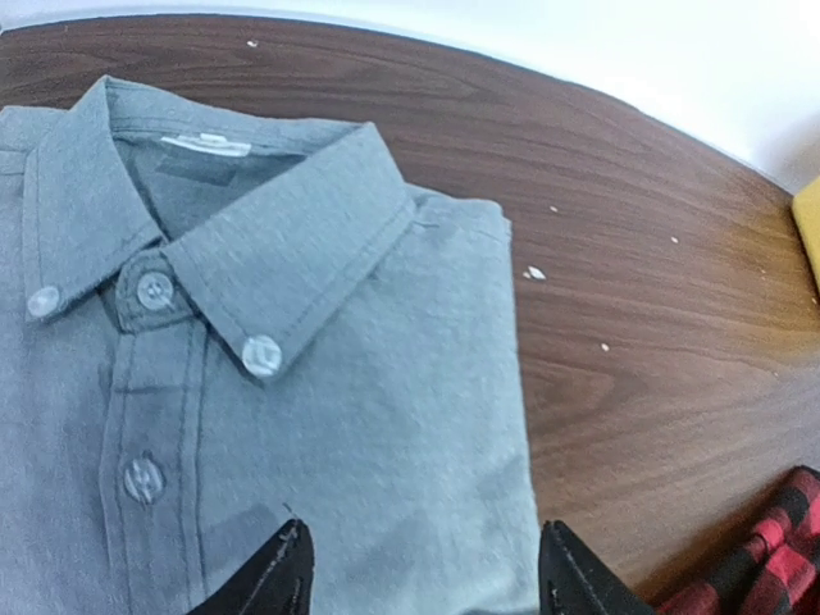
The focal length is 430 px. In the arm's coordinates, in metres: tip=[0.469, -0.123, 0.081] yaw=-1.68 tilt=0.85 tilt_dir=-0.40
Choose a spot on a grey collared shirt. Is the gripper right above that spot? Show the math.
Grey collared shirt: at (258, 329)
Going straight down, the gripper lands at: (391, 529)
Offset right in the image ≈ -0.046 m
Offset up in the image ≈ 0.057 m
Image right, in the arm's axes = (cos(yaw), sin(yaw)) = (cos(-1.68), sin(-1.68)) = (-0.109, -0.994)
Image up, in the arm's axes = (-sin(yaw), cos(yaw)) = (0.994, -0.109)
Move = offset right · image right + offset up · image up = -0.046 · (-0.109, -0.994) + 0.057 · (0.994, -0.109) = (0.062, 0.040) m
Target = tip + move = (0.469, -0.123) + (0.062, 0.040) = (0.531, -0.083) m
Distance to move = √(0.062² + 0.040²) = 0.074 m
Lined up (within 0.02 m)? 0.074 ≥ 0.02, so no
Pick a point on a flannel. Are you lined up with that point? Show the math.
Flannel: at (759, 566)
Going straight down, the gripper lands at: (391, 529)
Offset right in the image ≈ 0.221 m
Offset up in the image ≈ -0.055 m
Image right, in the arm's axes = (cos(yaw), sin(yaw)) = (cos(-1.68), sin(-1.68)) = (-0.109, -0.994)
Image up, in the arm's axes = (-sin(yaw), cos(yaw)) = (0.994, -0.109)
Move = offset right · image right + offset up · image up = 0.221 · (-0.109, -0.994) + (-0.055) · (0.994, -0.109) = (-0.079, -0.214) m
Target = tip + move = (0.469, -0.123) + (-0.079, -0.214) = (0.390, -0.337) m
Distance to move = √((-0.079)² + (-0.214)²) = 0.228 m
Lined up (within 0.02 m)? 0.228 ≥ 0.02, so no
